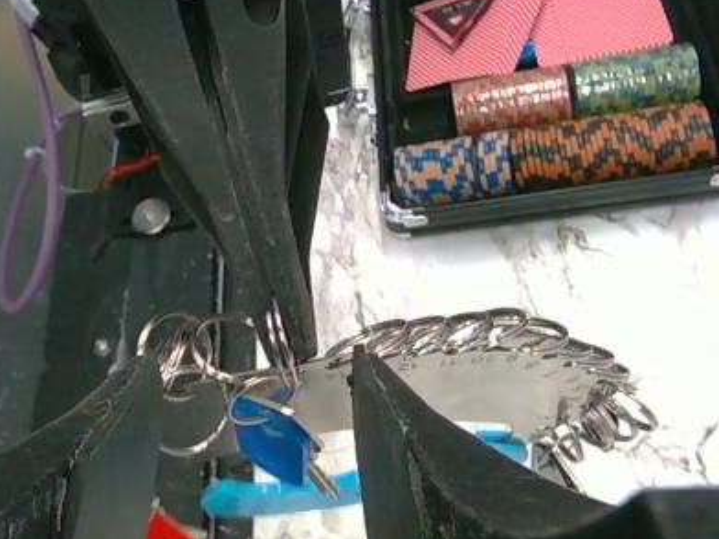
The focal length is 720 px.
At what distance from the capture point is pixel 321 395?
177 millimetres

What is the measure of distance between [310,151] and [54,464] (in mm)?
131

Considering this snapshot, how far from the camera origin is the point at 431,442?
0.097 meters

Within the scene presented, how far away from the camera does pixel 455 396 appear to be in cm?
18.1

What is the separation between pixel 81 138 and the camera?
1.859 ft

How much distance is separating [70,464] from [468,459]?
0.164ft

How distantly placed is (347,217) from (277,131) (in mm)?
326

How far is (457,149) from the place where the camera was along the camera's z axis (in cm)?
43.4

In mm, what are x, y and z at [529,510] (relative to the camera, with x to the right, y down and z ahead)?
(17, 24, 73)

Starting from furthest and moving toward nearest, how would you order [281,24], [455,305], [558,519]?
1. [455,305]
2. [281,24]
3. [558,519]

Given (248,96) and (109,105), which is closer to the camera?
(248,96)

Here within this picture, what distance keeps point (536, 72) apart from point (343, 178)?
0.140m

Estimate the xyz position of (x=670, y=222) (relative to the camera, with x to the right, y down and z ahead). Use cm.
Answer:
(17.9, -2.7, 43.7)

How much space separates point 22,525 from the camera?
0.222 feet

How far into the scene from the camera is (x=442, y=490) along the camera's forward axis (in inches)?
3.15

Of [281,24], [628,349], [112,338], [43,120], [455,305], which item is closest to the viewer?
[281,24]

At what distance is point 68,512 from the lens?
82 millimetres

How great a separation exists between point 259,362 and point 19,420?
169 mm

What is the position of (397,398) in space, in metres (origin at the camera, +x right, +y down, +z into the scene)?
(0.006, 0.021, 0.116)

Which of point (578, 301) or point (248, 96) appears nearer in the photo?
point (248, 96)

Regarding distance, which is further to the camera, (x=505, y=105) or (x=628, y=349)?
(x=505, y=105)

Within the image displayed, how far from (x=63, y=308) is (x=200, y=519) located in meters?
0.186

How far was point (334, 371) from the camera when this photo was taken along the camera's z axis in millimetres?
174
